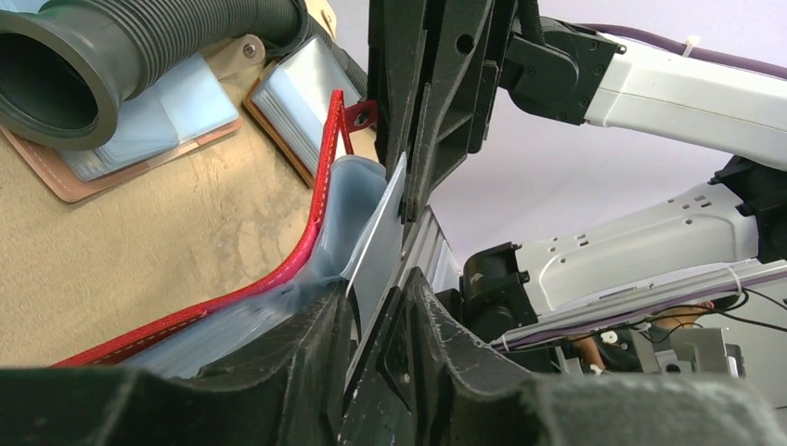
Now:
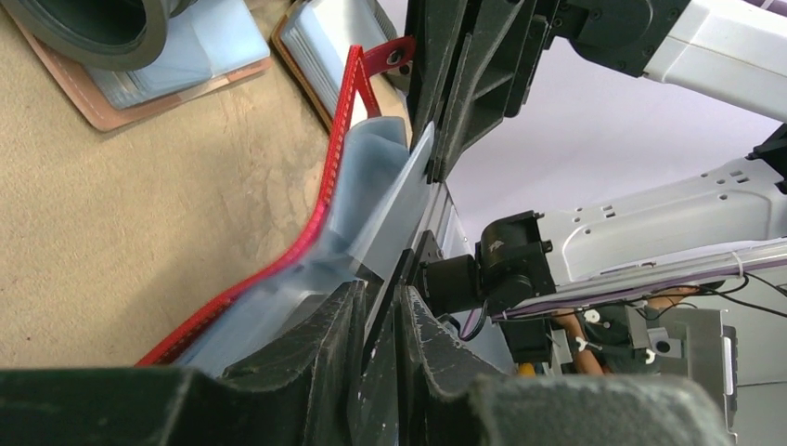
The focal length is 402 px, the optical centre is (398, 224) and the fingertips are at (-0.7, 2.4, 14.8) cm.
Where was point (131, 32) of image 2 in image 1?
[89, 116]
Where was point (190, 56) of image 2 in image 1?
[156, 127]
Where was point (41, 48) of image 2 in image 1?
[14, 137]
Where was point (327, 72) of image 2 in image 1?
[299, 127]
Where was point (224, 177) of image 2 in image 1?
[193, 232]
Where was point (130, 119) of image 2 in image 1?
[98, 189]
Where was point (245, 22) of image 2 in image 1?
[213, 90]
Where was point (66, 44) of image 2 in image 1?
[33, 132]
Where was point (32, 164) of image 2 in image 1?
[1, 238]
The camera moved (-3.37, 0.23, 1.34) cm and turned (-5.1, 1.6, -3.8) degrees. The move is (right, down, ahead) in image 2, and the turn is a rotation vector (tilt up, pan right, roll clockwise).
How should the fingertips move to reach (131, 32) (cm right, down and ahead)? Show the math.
Match in image 1: (89, 116)
Lens distortion: small
With the camera's turn undone = (89, 116) rotated by (5.1, -1.6, 3.8) degrees = (70, 52)
Disparity in x = 70 - 131 = -61 px
Pixels from centre = 70 - 398 = -328 px
Depth = (focal length * move right - pixels from centre * move ahead) / disparity = (402 * (-3.37) - (-328) * 1.34) / (-61) = (-1354.74 - (-439.52)) / (-61) = -915.22 / (-61) = 15.0 cm
Right of the camera ~ -10.2 cm
Down from the camera ~ -7.2 cm
From the fingertips = (right, down, depth) - fingertips = (-10.2, -7.2, 15.0) - (-0.7, 2.4, 14.8) = (-9.5, -9.6, 0.2) cm
Between the fingers? no
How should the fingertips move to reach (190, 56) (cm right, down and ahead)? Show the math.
Match in image 1: (156, 127)
Lens distortion: small
With the camera's turn undone = (156, 127) rotated by (5.1, -1.6, 3.8) degrees = (142, 69)
Disparity in x = 142 - 190 = -48 px
Pixels from centre = 142 - 398 = -256 px
Depth = (focal length * move right - pixels from centre * move ahead) / disparity = (402 * (-3.37) - (-256) * 1.34) / (-48) = (-1354.74 - (-343.04)) / (-48) = -1011.7 / (-48) = 21.1 cm
Right of the camera ~ -11.1 cm
Down from the camera ~ -8.9 cm
From the fingertips = (right, down, depth) - fingertips = (-11.1, -8.9, 21.1) - (-0.7, 2.4, 14.8) = (-10.4, -11.3, 6.3) cm
Between the fingers? no
